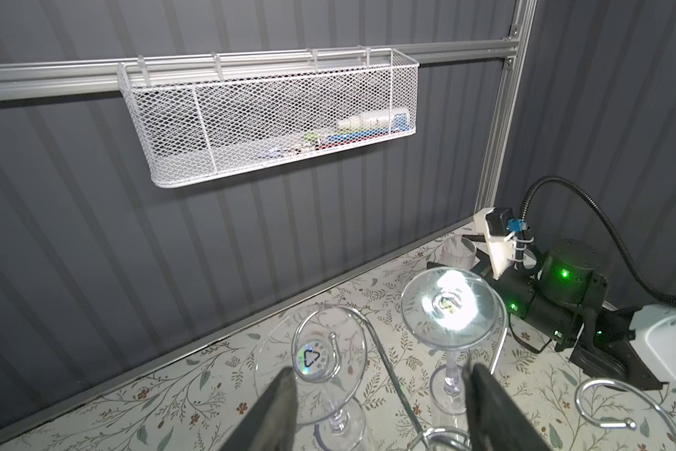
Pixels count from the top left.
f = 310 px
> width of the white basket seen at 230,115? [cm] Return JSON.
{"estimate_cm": 16.6}
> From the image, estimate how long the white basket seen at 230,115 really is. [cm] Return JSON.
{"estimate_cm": 39.4}
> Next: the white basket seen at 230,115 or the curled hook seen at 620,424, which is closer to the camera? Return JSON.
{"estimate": "white basket"}
